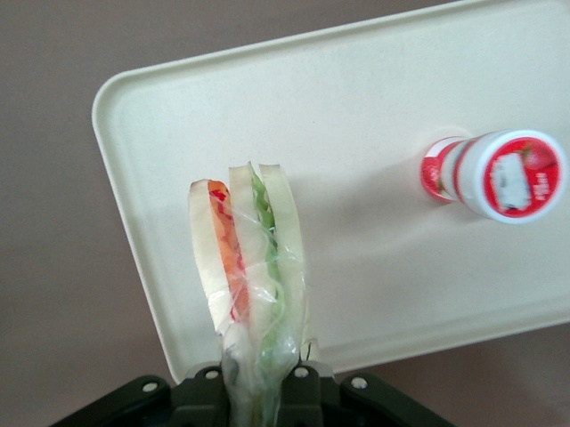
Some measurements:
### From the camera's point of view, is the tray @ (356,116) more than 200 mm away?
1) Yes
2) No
1)

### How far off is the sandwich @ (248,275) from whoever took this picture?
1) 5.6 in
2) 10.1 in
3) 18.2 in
1)

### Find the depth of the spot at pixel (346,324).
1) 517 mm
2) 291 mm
2)

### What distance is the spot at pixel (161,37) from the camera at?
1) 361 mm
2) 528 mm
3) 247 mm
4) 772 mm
3)

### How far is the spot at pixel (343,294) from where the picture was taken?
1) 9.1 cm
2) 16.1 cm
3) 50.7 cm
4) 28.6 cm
4)

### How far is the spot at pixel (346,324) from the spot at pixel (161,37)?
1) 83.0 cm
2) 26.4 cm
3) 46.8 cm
2)

